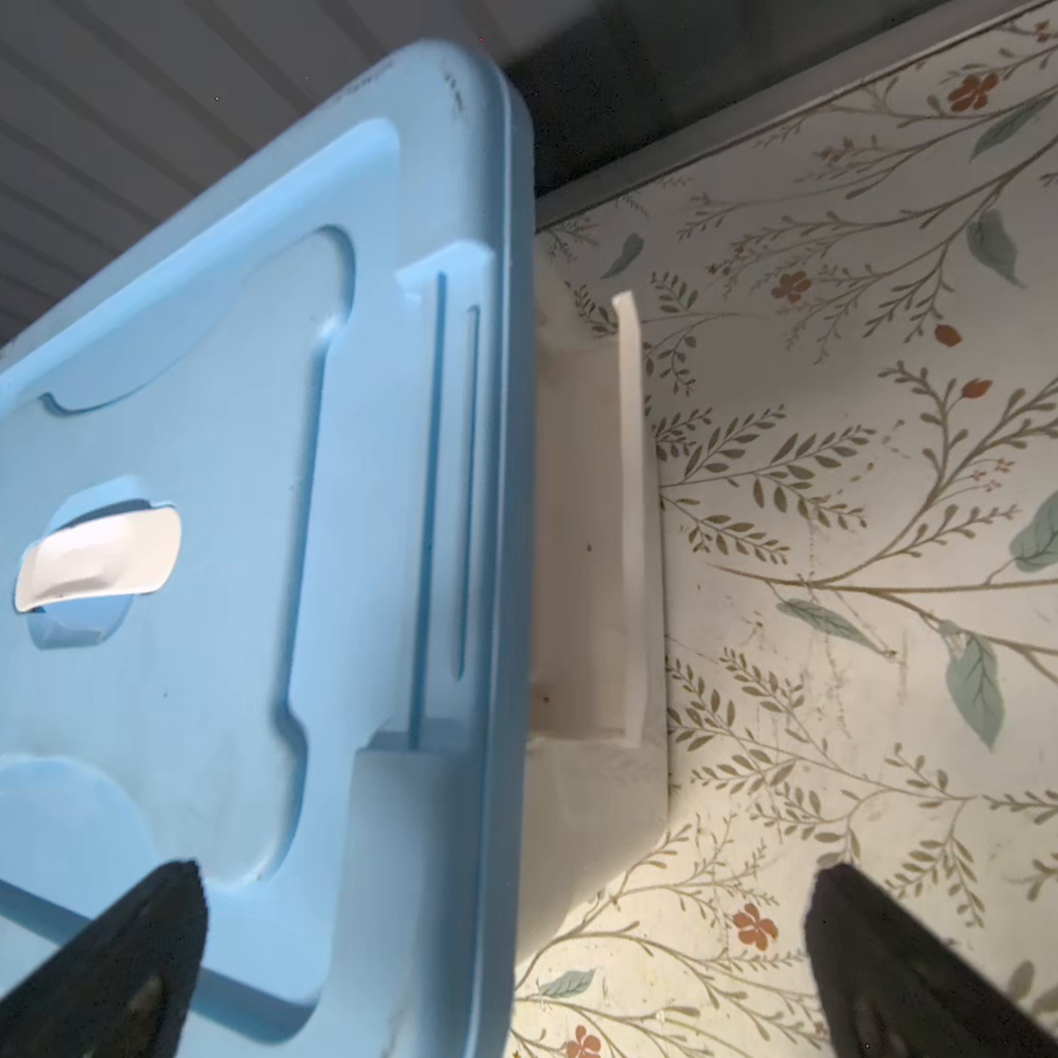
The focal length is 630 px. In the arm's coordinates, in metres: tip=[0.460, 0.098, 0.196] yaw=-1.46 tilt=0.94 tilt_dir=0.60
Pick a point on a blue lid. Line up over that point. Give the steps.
Blue lid: at (258, 419)
Spot straight below the gripper: (760, 817)
Error right in the image ≈ -0.078 m
Error up in the image ≈ 0.101 m
Image right, in the arm's axes = (cos(yaw), sin(yaw)) = (cos(-1.46), sin(-1.46)) = (0.111, -0.994)
Image up, in the arm's axes = (-sin(yaw), cos(yaw)) = (0.994, 0.111)
Move = error right × image right + error up × image up = -0.078 × (0.111, -0.994) + 0.101 × (0.994, 0.111) = (0.092, 0.089) m
New position = tip + move = (0.460, 0.098) + (0.092, 0.089) = (0.552, 0.187) m
Distance to move = √(0.092² + 0.089²) = 0.128 m
Already lined up (within 0.02 m)? 0.128 ≥ 0.02, so no
